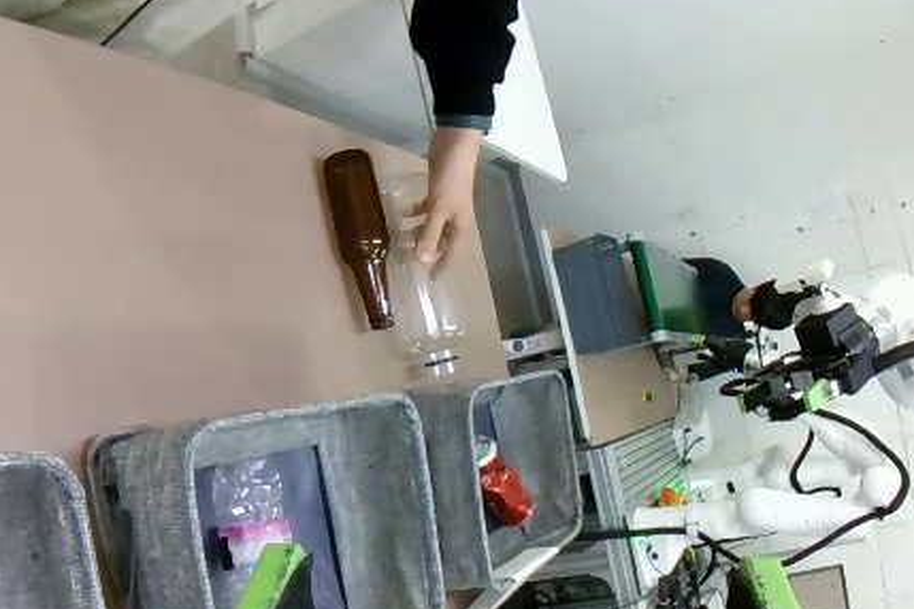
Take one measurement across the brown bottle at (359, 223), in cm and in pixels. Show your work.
Real span ≈ 19.7 cm
Opposite edges: (344, 153), (383, 329)
Span in pixels = √((383 − 344)² + (329 − 153)²) = 180 px
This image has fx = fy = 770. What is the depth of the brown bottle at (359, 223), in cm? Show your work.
Depth = focal length × real span / span in pixels = 770 × 19.7 / 180 = 84.3 cm
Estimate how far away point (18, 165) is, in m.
0.473
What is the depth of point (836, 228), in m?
3.301
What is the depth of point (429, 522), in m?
0.687
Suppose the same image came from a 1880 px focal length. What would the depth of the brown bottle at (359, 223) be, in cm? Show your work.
Depth = focal length × real span / span in pixels = 1880 × 19.7 / 180 = 205.8 cm
